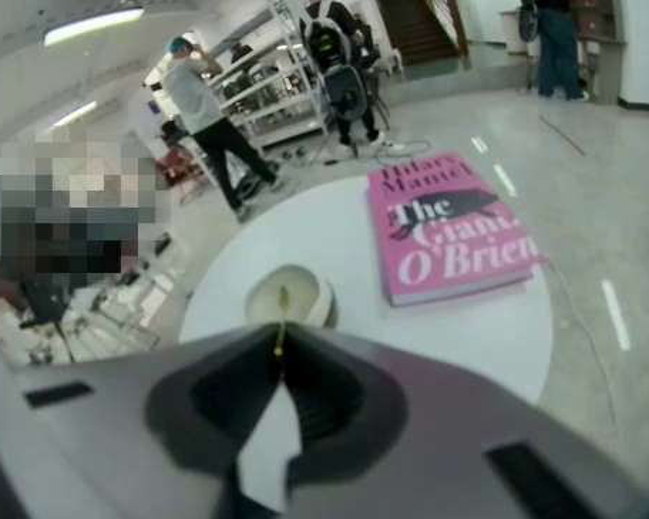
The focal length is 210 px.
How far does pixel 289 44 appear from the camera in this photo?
5.623 feet

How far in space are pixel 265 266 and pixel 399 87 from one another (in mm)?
3274

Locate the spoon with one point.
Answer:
[279, 341]

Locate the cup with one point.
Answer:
(286, 295)

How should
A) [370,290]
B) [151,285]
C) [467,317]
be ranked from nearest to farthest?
[467,317] → [370,290] → [151,285]

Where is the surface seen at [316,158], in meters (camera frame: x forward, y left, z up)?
(2.202, 0.061, 1.118)

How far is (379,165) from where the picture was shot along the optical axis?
1682 millimetres

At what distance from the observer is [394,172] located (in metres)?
0.335

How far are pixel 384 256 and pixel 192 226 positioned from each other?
266.3 cm

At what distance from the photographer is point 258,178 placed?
2.145m

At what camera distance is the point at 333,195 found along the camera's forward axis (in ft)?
1.335

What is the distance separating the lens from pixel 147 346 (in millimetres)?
1287

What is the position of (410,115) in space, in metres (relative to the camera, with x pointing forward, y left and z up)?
(2.149, -1.094, 1.639)

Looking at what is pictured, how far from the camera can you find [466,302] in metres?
0.213

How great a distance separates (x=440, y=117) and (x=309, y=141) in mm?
1682

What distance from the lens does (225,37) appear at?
5.431ft

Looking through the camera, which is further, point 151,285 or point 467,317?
point 151,285

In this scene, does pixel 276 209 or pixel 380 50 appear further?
pixel 380 50

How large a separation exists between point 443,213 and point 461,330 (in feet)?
0.443
